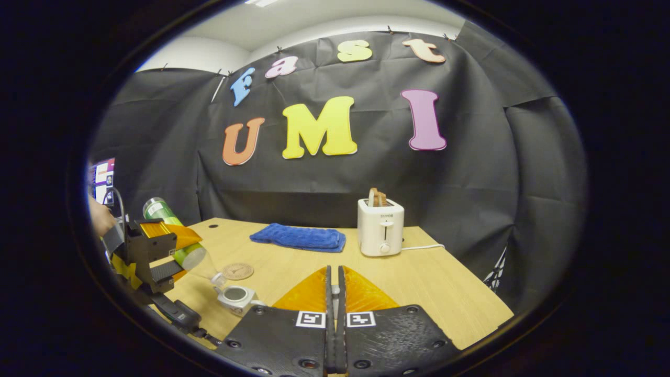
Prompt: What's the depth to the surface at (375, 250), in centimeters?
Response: 42.6 centimeters

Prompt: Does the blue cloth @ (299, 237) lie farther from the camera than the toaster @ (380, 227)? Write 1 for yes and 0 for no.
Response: 1

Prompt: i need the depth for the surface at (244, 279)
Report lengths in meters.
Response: 0.310 meters

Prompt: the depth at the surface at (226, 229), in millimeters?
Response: 682 millimeters

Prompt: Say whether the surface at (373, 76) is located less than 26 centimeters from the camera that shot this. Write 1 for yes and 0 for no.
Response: 0

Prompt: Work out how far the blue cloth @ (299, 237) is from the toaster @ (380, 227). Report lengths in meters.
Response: 0.298 meters

